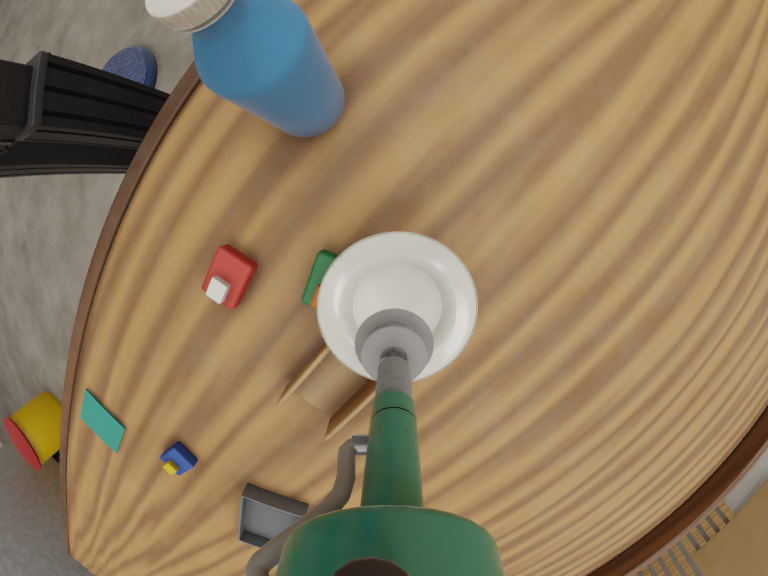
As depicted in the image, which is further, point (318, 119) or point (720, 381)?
point (720, 381)

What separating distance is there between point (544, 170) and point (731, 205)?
30.5 cm

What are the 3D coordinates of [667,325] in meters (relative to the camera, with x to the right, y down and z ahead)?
(0.343, 0.045, 0.302)

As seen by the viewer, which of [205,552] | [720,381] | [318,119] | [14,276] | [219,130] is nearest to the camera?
[318,119]

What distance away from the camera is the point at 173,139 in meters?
0.268

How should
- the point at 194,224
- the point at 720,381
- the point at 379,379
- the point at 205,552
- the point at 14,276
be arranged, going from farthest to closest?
the point at 14,276
the point at 205,552
the point at 720,381
the point at 194,224
the point at 379,379

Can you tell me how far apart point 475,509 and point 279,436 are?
11.09 inches

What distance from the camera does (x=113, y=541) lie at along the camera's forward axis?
52.0cm

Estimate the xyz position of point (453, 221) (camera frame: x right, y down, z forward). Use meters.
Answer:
(0.060, -0.058, 0.284)

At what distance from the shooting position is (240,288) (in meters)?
0.286

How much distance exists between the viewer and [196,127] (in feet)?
0.871

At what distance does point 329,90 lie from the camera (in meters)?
0.200

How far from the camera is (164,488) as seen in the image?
1.330ft

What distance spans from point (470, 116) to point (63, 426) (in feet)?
2.626

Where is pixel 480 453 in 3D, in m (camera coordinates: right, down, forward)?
(0.113, 0.195, 0.351)

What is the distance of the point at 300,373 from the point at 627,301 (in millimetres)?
345

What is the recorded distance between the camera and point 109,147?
42.6 cm

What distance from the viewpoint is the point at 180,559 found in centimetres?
48.7

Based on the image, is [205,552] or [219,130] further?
[205,552]

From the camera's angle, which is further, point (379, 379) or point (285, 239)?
point (285, 239)

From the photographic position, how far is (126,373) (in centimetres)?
34.4

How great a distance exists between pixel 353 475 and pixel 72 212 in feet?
6.335

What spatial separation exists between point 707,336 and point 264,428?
593 millimetres
